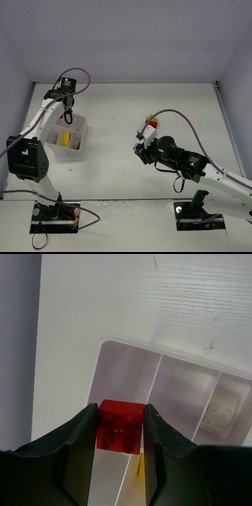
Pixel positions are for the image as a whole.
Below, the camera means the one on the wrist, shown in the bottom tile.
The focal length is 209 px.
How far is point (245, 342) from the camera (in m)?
0.25
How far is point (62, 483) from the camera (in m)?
0.07
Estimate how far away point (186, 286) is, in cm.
26.1
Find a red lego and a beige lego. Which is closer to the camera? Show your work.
Red lego: pixel (120, 425), depth ≈ 13.9 cm
Beige lego: pixel (219, 414), depth ≈ 25.2 cm
Comparison: 13.9 < 25.2
Closer to the camera: red lego
